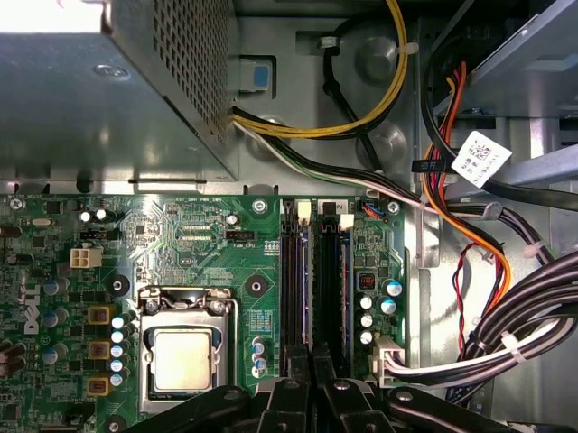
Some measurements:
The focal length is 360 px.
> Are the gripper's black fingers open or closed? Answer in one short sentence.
The gripper looks closed or nearly closed.
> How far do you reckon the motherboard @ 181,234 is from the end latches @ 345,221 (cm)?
Just about 8.7 centimetres.
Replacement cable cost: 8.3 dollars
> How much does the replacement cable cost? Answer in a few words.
8.3 dollars
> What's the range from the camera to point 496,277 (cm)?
19.1 centimetres or so.
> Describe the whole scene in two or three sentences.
This is a view into an open computer case, with a circuit board on the left holding a processor and memory modules. A metal box with a perforated side is at the upper left, and bundles of cables run across the top and down the right side. Black gripper parts reach in from the bottom edge.
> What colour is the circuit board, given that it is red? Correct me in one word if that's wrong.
Green
